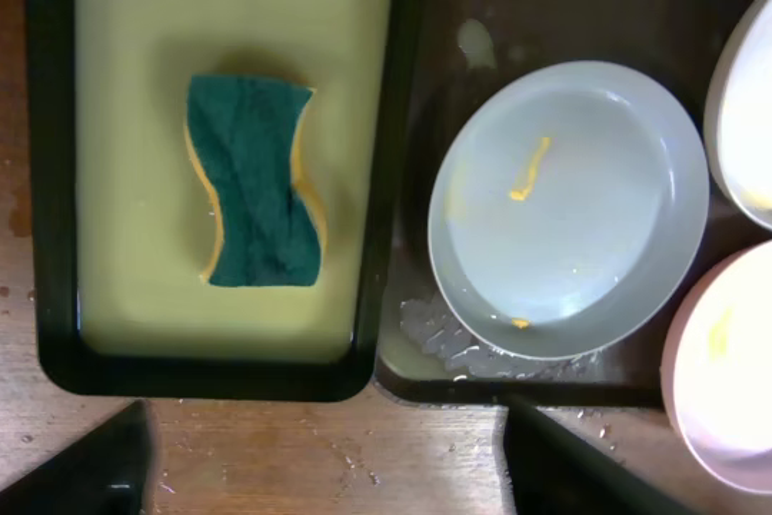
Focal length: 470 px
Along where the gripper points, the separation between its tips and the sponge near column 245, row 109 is 7.2 inches.
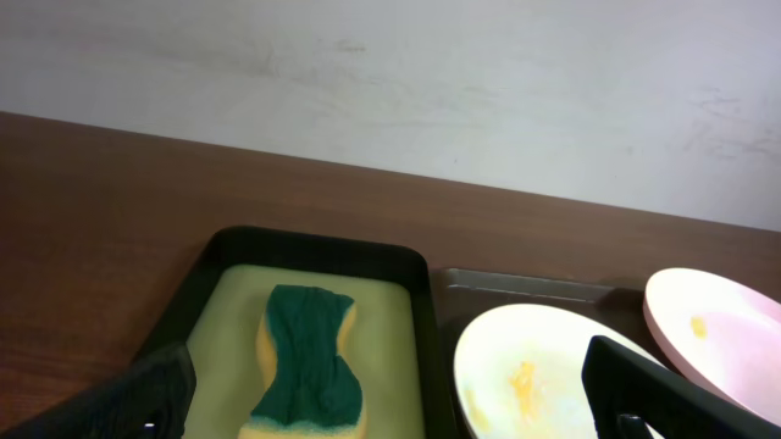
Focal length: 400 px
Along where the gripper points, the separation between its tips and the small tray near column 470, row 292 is 10.1 inches.
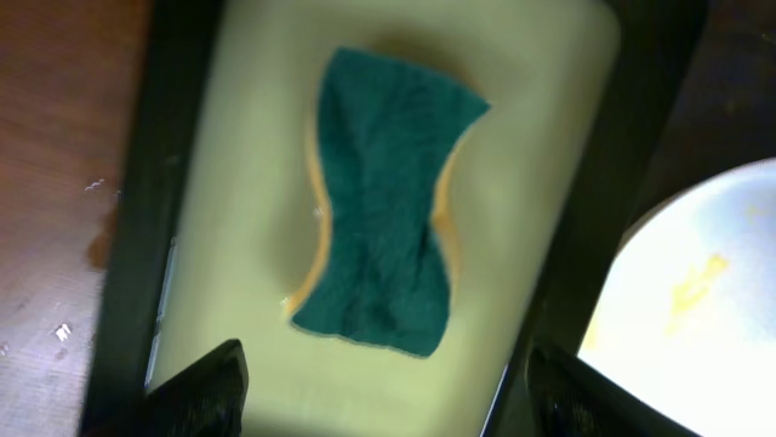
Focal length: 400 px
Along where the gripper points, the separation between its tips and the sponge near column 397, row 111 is 3.3 inches.
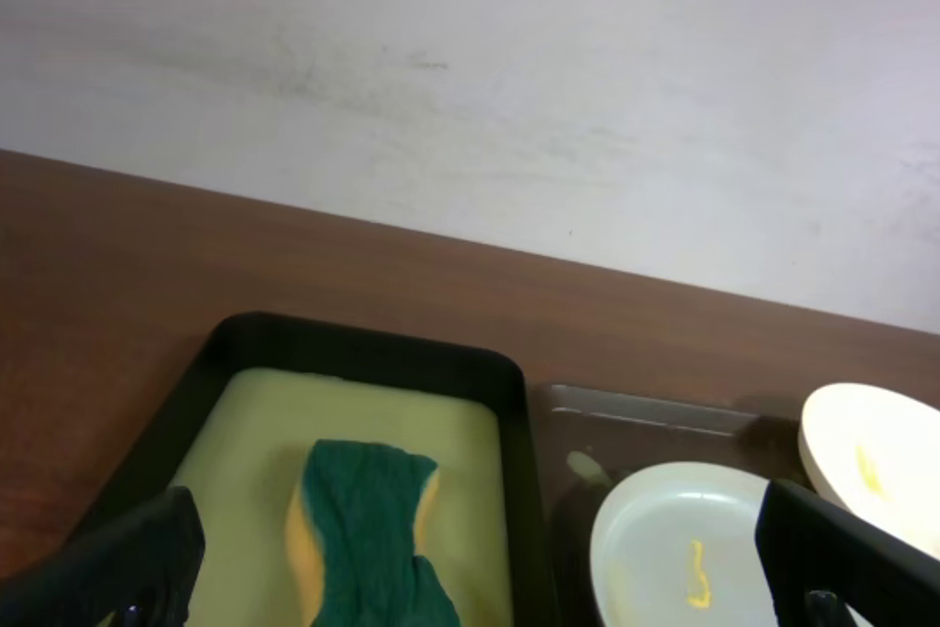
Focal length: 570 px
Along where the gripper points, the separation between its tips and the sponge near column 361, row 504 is 4.9 inches.
